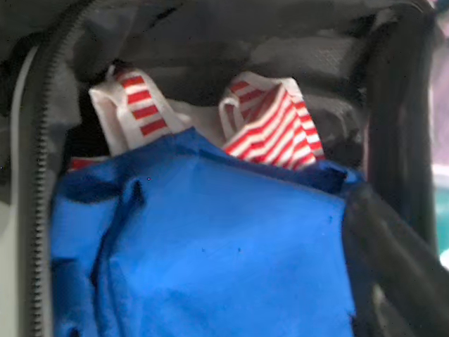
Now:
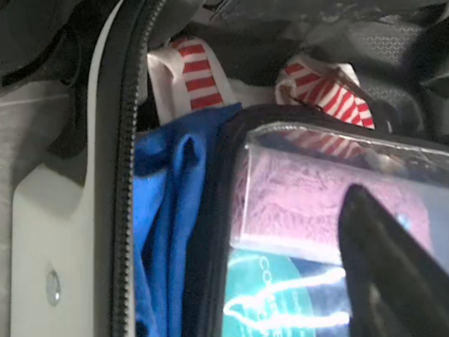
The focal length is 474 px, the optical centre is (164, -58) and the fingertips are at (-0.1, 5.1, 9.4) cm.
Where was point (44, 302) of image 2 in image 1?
out of view
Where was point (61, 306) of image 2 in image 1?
out of view
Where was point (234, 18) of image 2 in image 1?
[164, 44]
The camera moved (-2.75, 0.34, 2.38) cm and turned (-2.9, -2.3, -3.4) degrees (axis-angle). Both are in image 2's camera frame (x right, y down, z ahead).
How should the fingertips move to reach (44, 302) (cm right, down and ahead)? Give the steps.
In image 1: out of view, so can't triangulate
Depth by eye ≈ 17.1 cm
Right of the camera ≈ -4.3 cm
Down from the camera ≈ 12.2 cm
Offset = (right, down, depth) − fingertips = (-4.3, 12.2, 17.1) − (-0.1, 5.1, 9.4) = (-4.2, 7.1, 7.7) cm
If I closed now, would that point be between the fingertips? no
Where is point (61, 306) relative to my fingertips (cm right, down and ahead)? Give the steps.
In image 1: out of view, so can't triangulate
Depth by eye ≈ 15.8 cm
Right of the camera ≈ -3.4 cm
Down from the camera ≈ 11.4 cm
Offset = (right, down, depth) − fingertips = (-3.4, 11.4, 15.8) − (-0.1, 5.1, 9.4) = (-3.3, 6.3, 6.4) cm
If I closed now, would that point be between the fingertips? no
